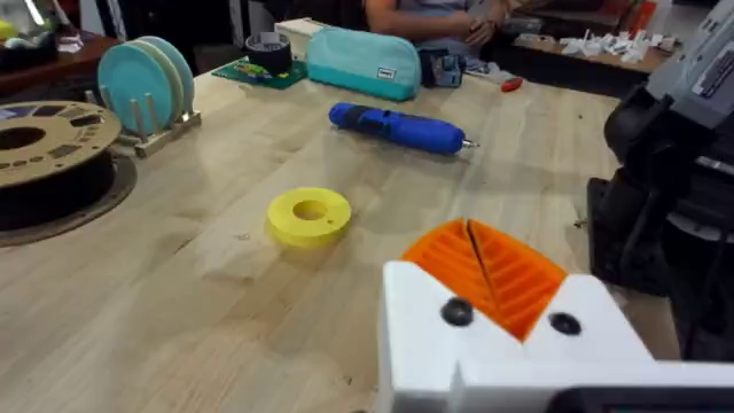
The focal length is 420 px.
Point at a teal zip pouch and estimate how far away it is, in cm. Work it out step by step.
Location: (361, 60)
Endpoints: (359, 91), (368, 32)
Apparent size = √((368 − 359)² + (91 − 32)²) = 60 px
Actual size ≈ 10.6 cm
Depth = focal length × actual size ÷ apparent size = 420 × 10.6 ÷ 60 = 74.2 cm
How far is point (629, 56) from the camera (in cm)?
123.3
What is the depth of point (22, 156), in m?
0.41
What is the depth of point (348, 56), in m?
0.78
